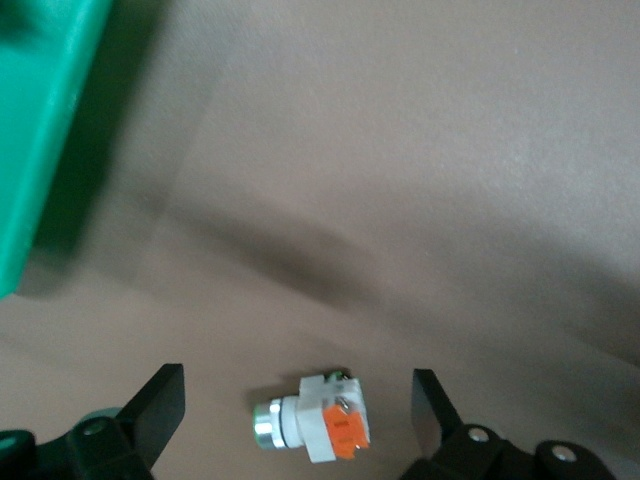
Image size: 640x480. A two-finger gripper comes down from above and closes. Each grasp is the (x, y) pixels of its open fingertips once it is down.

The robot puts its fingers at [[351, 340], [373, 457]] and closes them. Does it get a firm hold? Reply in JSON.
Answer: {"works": true}

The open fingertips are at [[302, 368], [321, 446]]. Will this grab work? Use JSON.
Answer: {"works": true}

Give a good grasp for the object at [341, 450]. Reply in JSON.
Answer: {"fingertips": [[246, 407], [372, 379]]}

